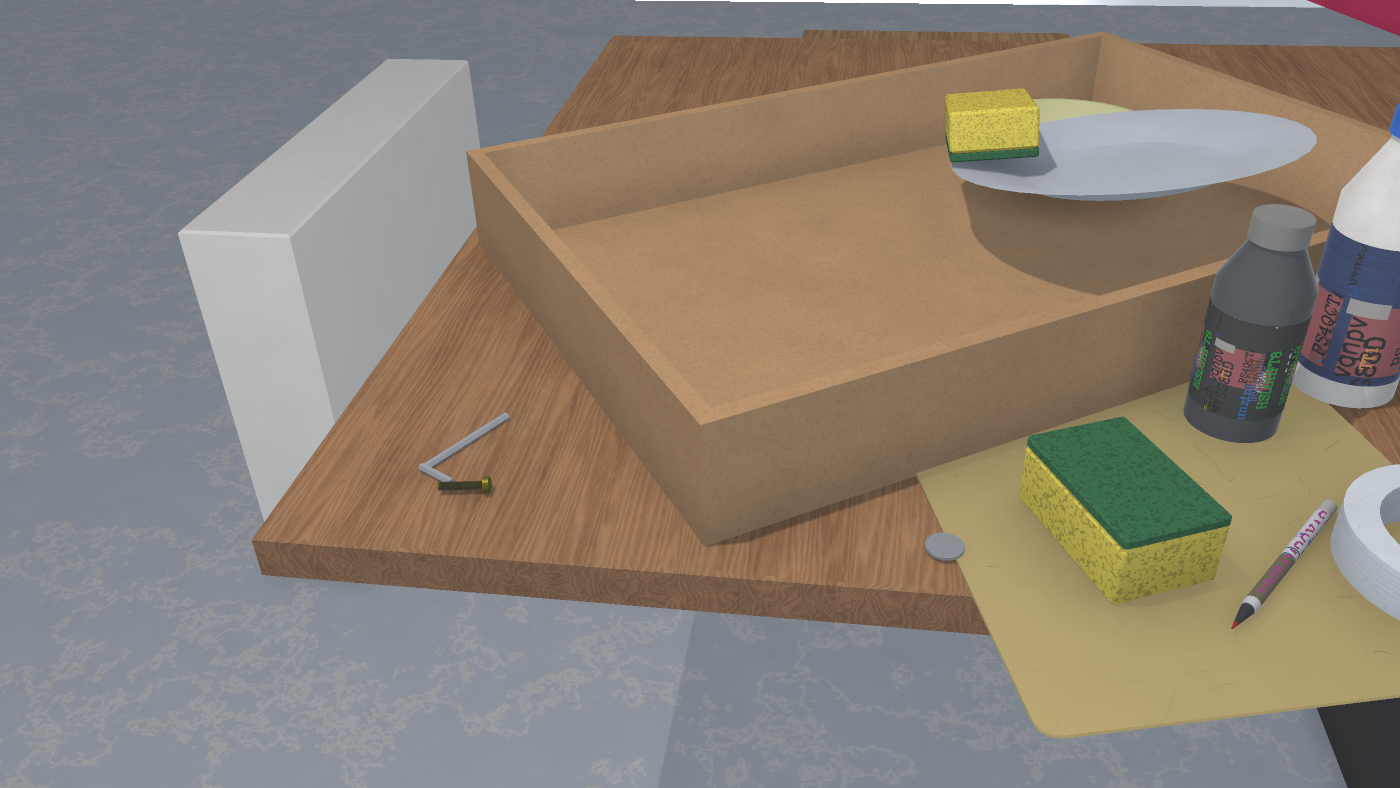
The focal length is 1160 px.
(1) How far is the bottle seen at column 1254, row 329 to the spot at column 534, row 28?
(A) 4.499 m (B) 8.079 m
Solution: (A) 4.499 m
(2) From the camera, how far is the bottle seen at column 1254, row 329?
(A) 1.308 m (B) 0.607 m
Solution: (B) 0.607 m
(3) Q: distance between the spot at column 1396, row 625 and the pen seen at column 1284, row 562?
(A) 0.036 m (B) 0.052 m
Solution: (B) 0.052 m
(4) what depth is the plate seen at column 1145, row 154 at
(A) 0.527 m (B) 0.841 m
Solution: (B) 0.841 m
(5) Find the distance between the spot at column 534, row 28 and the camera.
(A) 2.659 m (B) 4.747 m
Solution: (B) 4.747 m
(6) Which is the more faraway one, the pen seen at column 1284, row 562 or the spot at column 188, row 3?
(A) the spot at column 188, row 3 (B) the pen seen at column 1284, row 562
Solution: (A) the spot at column 188, row 3
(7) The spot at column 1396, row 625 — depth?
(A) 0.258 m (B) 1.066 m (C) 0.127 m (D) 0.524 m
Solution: (D) 0.524 m
